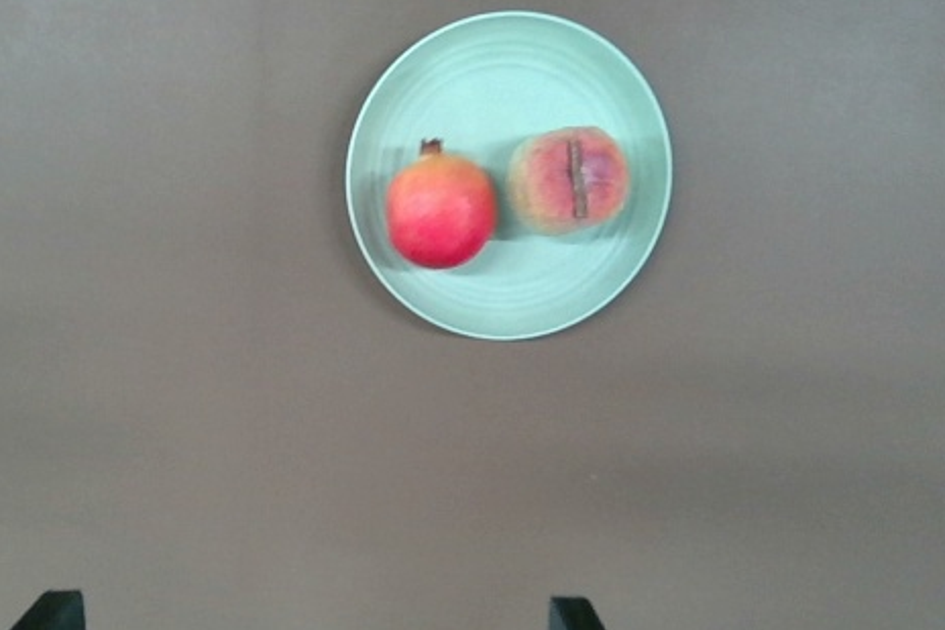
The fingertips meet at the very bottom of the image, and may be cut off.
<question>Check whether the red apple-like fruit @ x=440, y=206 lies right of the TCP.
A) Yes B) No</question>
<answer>A) Yes</answer>
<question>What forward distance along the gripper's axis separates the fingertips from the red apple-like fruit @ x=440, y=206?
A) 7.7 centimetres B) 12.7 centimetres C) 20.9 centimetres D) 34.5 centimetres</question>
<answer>D) 34.5 centimetres</answer>
